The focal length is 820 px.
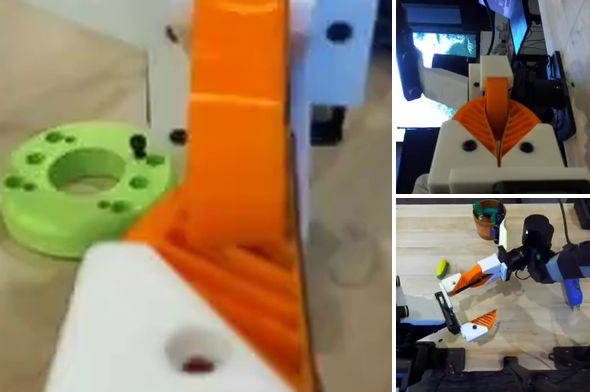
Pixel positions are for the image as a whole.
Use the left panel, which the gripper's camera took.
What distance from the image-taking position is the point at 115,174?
0.439 meters

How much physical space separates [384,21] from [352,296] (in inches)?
8.47

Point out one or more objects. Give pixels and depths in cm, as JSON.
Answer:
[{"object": "holder", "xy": [30, 201], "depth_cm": 40.5}]

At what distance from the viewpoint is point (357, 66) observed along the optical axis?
0.784 ft

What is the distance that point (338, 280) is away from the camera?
0.386 meters

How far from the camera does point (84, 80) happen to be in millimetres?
522

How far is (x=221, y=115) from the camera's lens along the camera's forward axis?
14.1 cm

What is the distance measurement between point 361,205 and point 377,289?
0.194 ft

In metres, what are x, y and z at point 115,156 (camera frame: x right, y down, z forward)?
(-0.040, -0.021, 0.433)

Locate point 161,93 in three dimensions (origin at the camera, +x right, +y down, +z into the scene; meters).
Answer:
(-0.010, -0.032, 0.254)

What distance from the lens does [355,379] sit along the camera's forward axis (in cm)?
34.3

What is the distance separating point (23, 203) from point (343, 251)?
15.5 centimetres

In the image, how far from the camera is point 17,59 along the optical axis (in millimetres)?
543

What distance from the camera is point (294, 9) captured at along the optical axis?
0.172 meters
